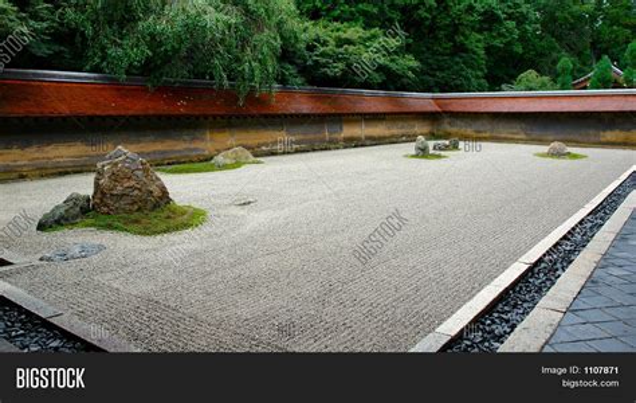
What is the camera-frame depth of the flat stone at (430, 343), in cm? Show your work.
Edges: (409, 351), (451, 337)
True size across the line of sight ≈ 31.8 cm
Size in the image = √((451 − 409)² + (351 − 337)²) = 44 px
Focal length ≈ 480 px
Depth = focal length × true size / size in the image = 480 × 31.8 / 44 = 346.9 cm
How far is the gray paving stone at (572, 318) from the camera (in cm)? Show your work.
Edges: (560, 321), (585, 321)
True size across the line of sight ≈ 20.1 cm
Size in the image = 585 − 560 = 25 px
Depth = focal length × true size / size in the image = 480 × 20.1 / 25 = 385.9 cm
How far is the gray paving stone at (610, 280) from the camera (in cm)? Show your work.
Edges: (589, 279), (630, 279)
True size across the line of sight ≈ 40.5 cm
Size in the image = 630 − 589 = 41 px
Depth = focal length × true size / size in the image = 480 × 40.5 / 41 = 474.1 cm
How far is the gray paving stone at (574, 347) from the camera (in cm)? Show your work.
Edges: (546, 349), (595, 349)
True size across the line of sight ≈ 35.1 cm
Size in the image = 595 − 546 = 49 px
Depth = focal length × true size / size in the image = 480 × 35.1 / 49 = 343.8 cm
